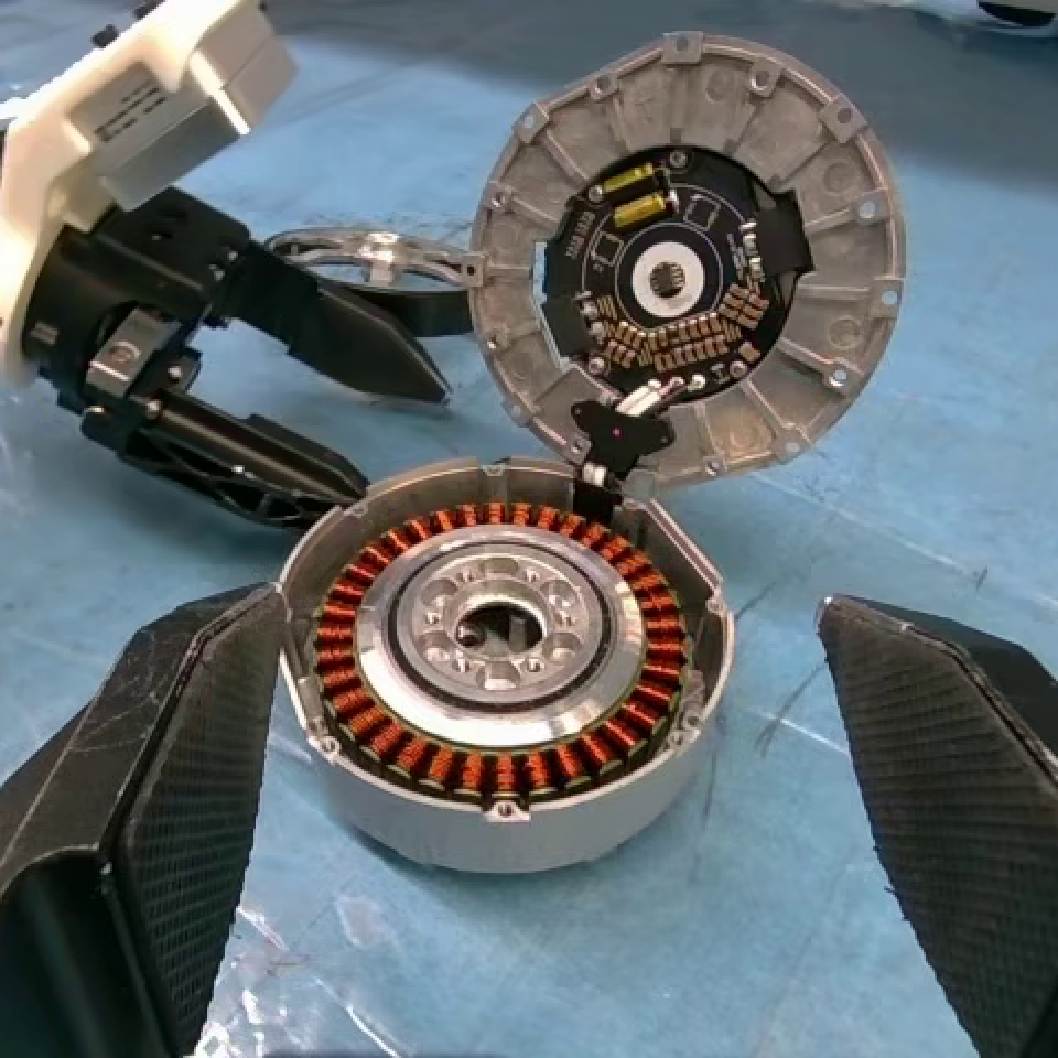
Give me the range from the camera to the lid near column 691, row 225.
The depth is 18.4 centimetres.
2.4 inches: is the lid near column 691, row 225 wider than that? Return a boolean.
true
